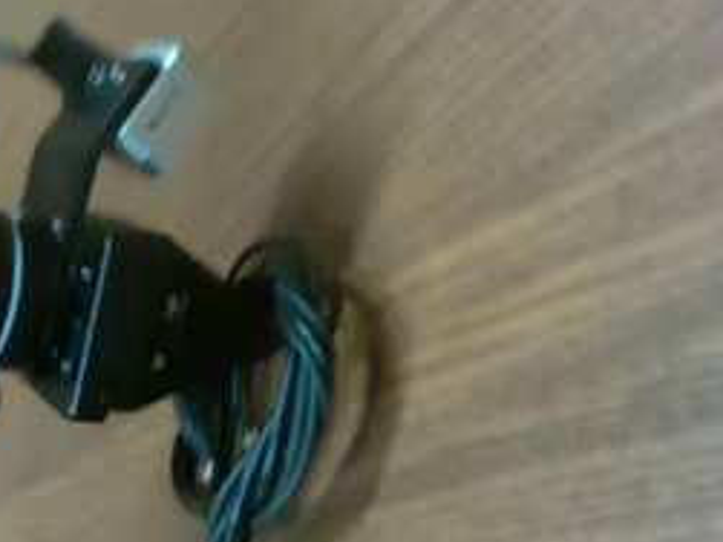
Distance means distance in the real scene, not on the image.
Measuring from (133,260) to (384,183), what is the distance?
10.8 cm

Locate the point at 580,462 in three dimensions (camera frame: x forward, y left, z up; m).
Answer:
(0.266, -0.058, -0.052)

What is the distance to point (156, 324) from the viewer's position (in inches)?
12.90

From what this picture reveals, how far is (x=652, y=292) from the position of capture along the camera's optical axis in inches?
10.46

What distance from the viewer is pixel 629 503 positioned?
25.2 centimetres

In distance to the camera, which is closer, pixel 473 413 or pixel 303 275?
pixel 473 413

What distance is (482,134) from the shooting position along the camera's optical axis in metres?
0.334

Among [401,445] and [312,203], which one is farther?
[312,203]

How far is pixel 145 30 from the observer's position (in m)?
0.619

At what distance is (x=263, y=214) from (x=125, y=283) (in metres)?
0.132

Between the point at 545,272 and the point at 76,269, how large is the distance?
150 mm

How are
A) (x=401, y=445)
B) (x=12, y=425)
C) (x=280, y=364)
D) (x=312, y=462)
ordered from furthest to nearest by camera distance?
(x=12, y=425), (x=280, y=364), (x=312, y=462), (x=401, y=445)

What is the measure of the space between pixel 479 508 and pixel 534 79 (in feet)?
0.459

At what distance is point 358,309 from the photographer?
1.180ft

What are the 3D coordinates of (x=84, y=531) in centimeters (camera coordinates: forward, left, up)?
(48.5, 14.9, -14.2)

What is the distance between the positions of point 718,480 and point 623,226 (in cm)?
7.6

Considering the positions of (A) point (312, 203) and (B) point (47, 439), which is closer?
(A) point (312, 203)

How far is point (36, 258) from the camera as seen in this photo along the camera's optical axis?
299 mm

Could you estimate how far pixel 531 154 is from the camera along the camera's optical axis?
1.033 ft

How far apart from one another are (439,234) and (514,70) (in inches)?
2.36

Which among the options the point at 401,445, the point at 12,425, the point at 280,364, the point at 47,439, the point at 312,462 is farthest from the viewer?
the point at 12,425

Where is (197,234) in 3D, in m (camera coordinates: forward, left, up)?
(0.480, 0.086, 0.019)

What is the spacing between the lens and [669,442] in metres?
0.249
